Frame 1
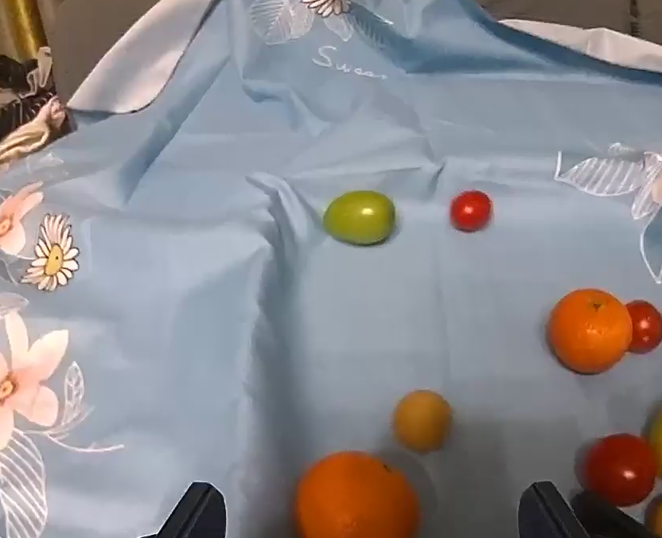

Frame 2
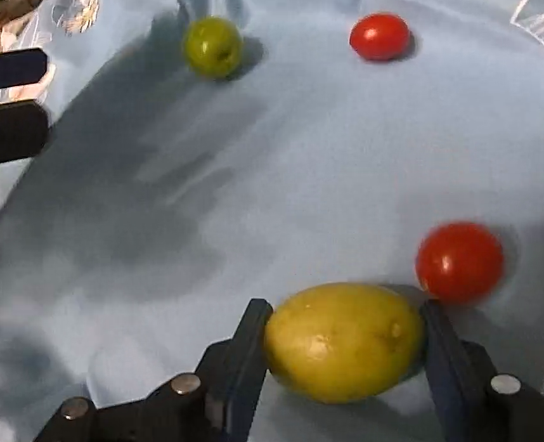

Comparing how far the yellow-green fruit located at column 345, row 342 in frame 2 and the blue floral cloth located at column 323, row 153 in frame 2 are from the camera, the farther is the blue floral cloth.
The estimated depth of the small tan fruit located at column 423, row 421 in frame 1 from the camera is 19 centimeters.
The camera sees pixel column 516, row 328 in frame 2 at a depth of 11 centimeters.
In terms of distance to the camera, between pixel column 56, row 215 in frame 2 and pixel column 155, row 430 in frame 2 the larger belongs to pixel column 56, row 215 in frame 2.
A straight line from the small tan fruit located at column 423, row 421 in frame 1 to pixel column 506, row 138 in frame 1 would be 28 centimeters long.
